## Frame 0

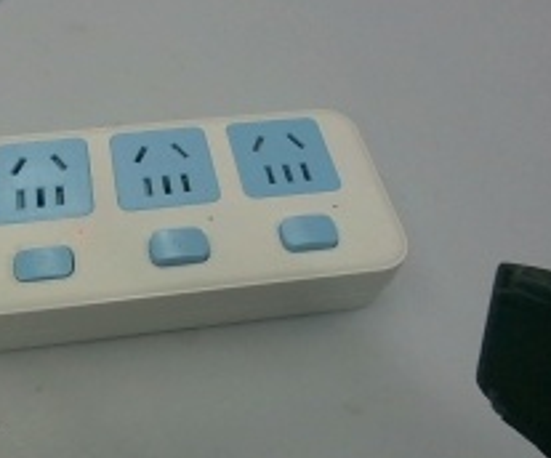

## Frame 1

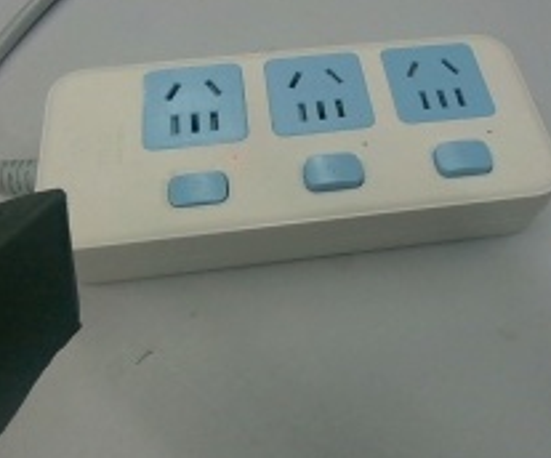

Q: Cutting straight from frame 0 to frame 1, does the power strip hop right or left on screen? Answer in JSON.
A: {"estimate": "right"}
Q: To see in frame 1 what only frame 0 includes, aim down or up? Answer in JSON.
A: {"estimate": "up"}
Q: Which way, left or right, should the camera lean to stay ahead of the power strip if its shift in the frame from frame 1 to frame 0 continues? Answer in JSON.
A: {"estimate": "left"}
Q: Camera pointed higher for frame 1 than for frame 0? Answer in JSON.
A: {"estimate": "no"}
